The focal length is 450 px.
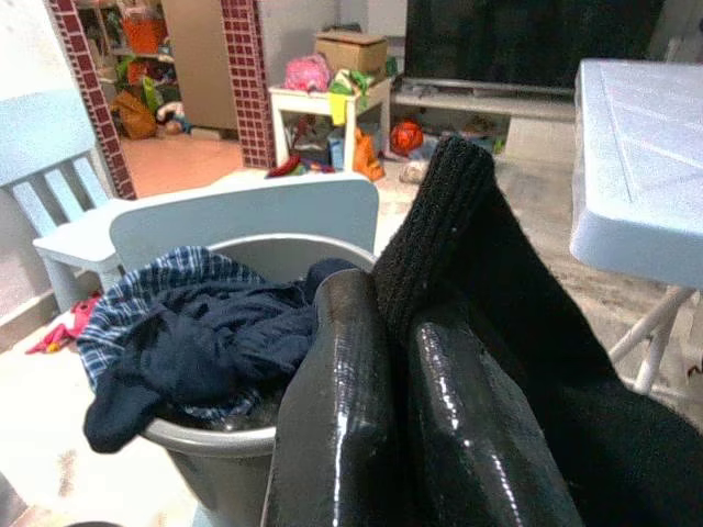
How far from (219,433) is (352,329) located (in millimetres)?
310

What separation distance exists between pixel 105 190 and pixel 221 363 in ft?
4.019

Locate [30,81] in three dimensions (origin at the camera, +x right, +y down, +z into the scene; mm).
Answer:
(-815, -456, 1120)

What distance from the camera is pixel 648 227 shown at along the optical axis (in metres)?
0.288

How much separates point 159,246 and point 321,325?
549 mm

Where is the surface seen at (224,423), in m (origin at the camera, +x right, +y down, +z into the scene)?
(-0.102, 0.127, 0.352)

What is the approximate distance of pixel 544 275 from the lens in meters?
0.100

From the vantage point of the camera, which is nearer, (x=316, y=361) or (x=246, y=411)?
(x=316, y=361)

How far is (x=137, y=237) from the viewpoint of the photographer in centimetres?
55.9

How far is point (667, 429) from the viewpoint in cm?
9.8

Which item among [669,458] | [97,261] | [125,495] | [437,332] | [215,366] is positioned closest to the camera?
[437,332]

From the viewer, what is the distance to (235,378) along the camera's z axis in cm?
35.2

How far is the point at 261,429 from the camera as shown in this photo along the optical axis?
0.348m

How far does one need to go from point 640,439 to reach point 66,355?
1355 millimetres

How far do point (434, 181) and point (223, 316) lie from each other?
0.379 m

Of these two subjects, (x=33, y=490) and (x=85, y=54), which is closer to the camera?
(x=33, y=490)

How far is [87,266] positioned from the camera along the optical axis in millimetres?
1081

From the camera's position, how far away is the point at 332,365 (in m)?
0.063

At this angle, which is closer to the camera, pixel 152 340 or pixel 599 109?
pixel 152 340

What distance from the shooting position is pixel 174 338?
36.2 centimetres

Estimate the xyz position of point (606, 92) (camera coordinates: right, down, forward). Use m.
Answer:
(0.354, -0.239, 0.622)

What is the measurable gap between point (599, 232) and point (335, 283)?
27.4 centimetres

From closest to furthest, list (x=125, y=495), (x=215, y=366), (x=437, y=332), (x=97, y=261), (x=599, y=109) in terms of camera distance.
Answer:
1. (x=437, y=332)
2. (x=215, y=366)
3. (x=599, y=109)
4. (x=125, y=495)
5. (x=97, y=261)
